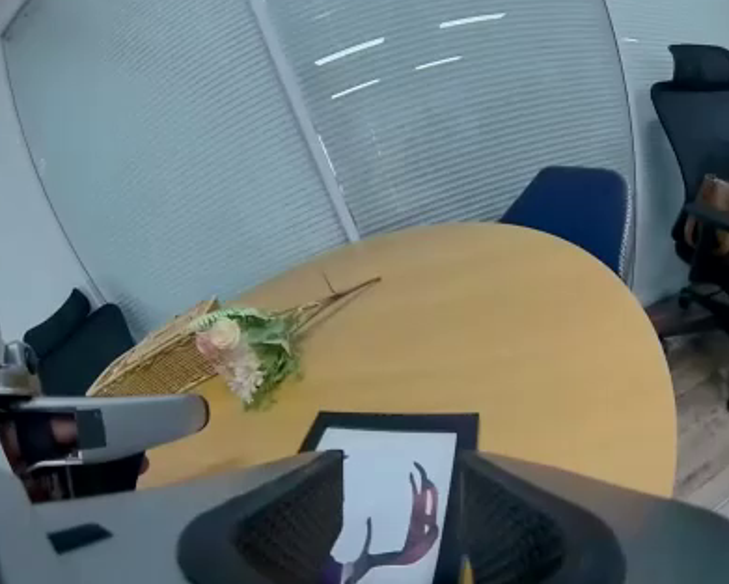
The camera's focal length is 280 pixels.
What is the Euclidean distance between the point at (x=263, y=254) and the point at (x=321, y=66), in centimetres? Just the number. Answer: 58.3
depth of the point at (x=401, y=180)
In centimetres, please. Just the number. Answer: 80.1
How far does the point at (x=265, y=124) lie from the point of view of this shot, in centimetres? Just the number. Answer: 73.7
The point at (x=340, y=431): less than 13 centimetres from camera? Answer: nope
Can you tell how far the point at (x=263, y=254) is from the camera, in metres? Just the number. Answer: 0.904
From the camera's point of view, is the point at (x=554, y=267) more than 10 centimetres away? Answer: yep
